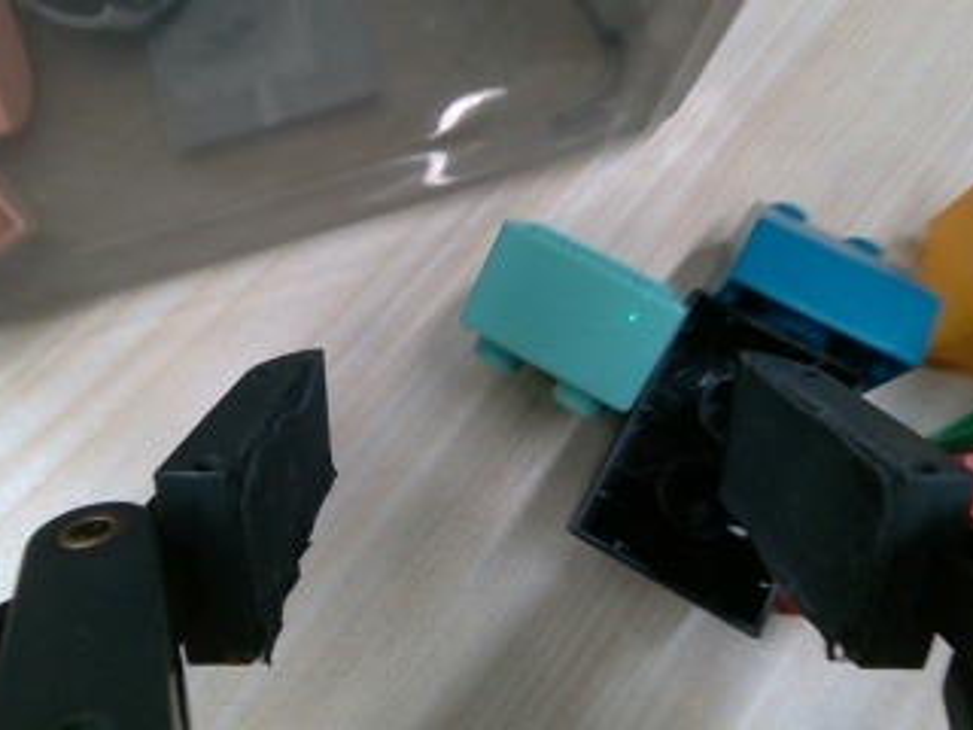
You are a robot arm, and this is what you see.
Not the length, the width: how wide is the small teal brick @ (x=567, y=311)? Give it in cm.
2.1 cm.
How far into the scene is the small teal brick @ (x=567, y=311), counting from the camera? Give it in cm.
10.7 cm.
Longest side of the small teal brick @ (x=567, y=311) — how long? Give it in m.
0.031 m.
